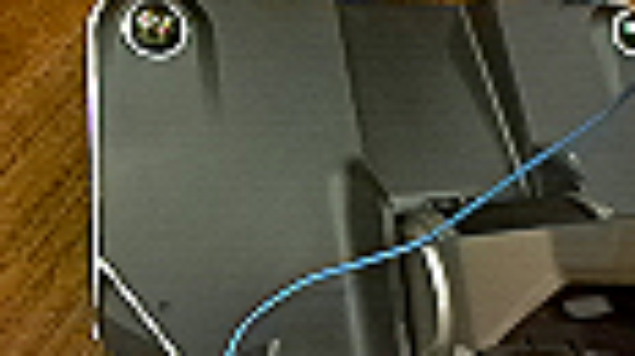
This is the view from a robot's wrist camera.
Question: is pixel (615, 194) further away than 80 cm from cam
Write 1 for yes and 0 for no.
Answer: 0

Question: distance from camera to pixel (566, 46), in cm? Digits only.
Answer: 54.9

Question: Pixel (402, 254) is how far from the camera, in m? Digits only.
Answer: 0.389

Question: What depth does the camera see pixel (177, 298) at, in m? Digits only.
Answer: 0.391

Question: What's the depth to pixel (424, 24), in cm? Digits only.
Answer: 55.5

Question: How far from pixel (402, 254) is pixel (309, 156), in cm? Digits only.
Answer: 11.8

